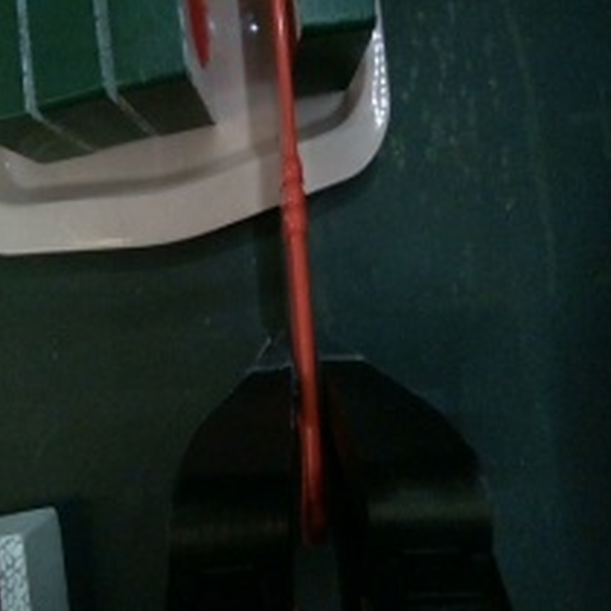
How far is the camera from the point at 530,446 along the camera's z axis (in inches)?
6.12

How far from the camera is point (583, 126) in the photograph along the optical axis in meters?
0.156

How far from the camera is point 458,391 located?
15.6cm

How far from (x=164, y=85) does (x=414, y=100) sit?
0.085 meters

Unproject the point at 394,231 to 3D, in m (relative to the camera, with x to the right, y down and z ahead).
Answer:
(0.030, -0.019, 0.158)

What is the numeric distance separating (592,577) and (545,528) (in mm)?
19

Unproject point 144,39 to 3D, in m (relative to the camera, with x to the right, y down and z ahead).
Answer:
(-0.042, -0.052, 0.116)

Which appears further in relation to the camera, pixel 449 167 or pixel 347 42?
pixel 449 167

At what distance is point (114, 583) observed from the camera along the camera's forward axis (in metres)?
0.158

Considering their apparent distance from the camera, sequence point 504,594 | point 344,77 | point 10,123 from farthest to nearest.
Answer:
point 344,77 → point 10,123 → point 504,594

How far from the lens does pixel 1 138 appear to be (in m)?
0.126

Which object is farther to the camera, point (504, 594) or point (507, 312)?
point (507, 312)

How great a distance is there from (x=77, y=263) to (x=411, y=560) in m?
0.139

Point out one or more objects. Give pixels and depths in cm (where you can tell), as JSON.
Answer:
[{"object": "knife", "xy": [295, 202]}, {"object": "roll", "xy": [82, 39], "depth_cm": 11.6}]

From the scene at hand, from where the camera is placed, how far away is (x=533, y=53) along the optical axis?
0.515 ft

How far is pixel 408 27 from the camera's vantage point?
15.8 centimetres

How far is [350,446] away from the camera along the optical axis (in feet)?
0.274

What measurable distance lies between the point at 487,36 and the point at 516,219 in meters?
0.048
